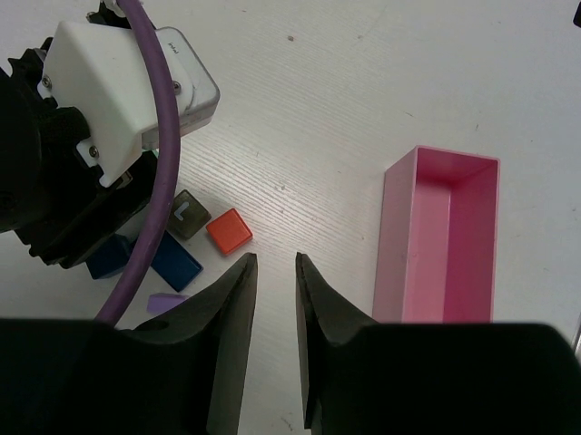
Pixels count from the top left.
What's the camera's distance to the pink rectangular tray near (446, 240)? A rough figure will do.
14 inches
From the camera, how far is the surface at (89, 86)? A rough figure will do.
6 inches
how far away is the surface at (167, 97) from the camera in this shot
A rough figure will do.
5 inches
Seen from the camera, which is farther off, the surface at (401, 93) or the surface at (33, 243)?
The surface at (401, 93)
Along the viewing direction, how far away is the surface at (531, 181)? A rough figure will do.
15 inches
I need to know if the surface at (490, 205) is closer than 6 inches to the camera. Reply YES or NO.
NO
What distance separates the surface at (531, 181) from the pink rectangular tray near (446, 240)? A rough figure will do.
5 inches
